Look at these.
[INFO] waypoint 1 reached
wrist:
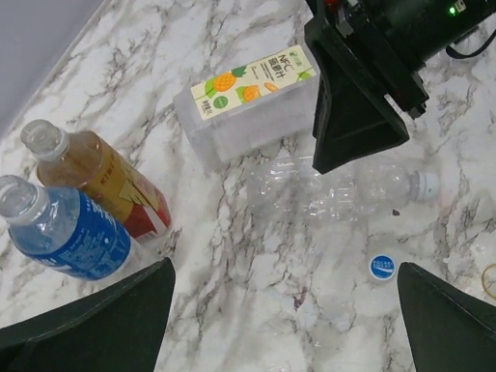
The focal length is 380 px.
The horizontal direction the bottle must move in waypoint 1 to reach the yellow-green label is right.
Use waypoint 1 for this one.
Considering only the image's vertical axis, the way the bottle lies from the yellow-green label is down.
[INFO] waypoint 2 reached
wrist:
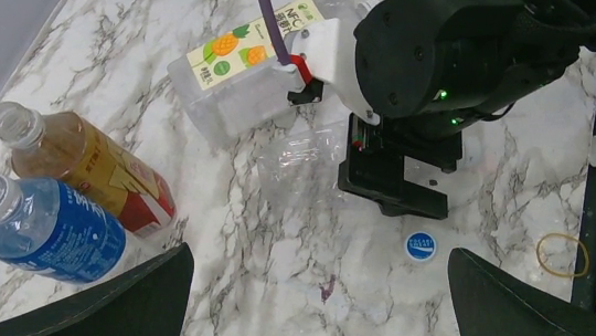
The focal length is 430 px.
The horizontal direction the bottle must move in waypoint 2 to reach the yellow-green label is right.
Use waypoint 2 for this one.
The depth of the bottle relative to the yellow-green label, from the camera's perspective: closer.
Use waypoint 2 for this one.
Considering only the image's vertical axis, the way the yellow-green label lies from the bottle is up.
